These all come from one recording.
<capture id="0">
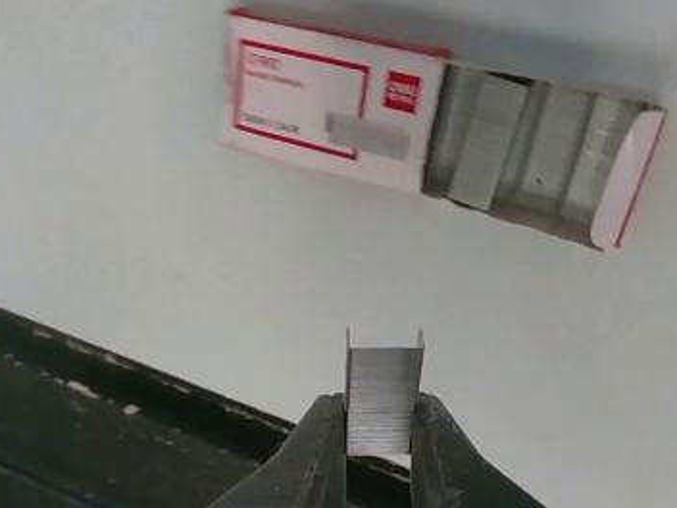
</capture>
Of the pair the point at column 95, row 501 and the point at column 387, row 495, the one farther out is the point at column 95, row 501.
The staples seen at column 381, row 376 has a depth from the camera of 12.9 cm.
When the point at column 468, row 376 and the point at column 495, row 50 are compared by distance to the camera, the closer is the point at column 495, row 50.
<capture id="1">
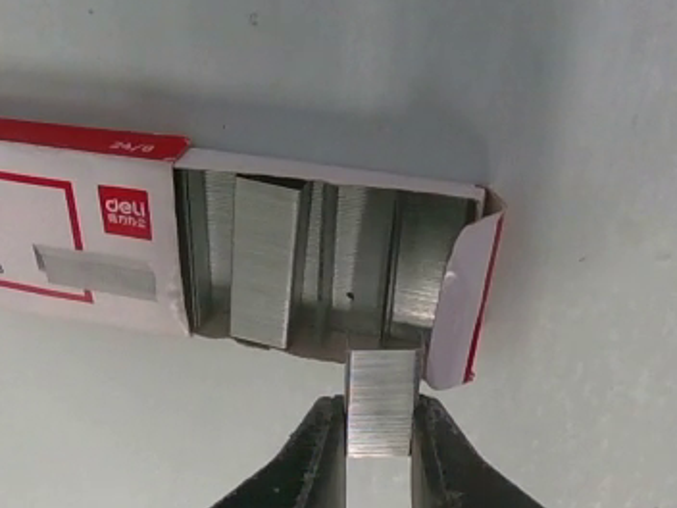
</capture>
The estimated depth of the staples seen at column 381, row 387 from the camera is 13.1 cm.
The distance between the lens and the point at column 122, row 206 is 14.5 cm.
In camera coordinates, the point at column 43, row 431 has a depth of 20.0 cm.
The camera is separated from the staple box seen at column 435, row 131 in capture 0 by 21.4 cm.
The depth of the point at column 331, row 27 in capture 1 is 12.9 cm.
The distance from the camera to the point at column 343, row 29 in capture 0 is 22.6 cm.
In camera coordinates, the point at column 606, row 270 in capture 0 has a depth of 21.3 cm.
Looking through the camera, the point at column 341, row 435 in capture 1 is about 11.9 cm away.
